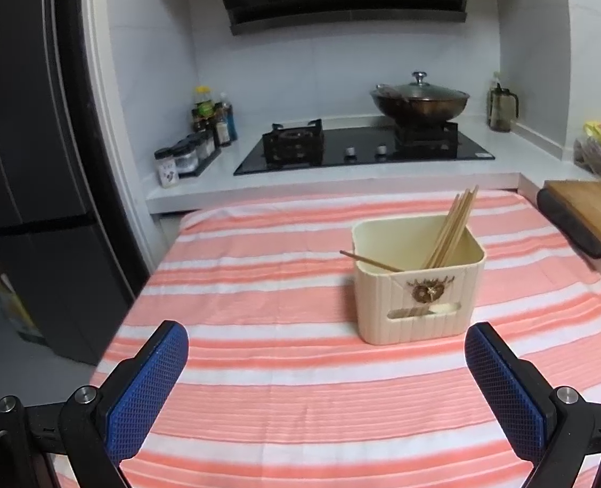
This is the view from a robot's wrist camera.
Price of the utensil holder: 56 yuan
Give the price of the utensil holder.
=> 56 yuan
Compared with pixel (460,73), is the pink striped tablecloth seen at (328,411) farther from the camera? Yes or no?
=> No
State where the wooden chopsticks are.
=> The chopsticks are in the cream plastic holder.
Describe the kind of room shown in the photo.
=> It is a kitchen with a white counter and tiled-looking pale walls.
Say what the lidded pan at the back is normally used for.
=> cooking food
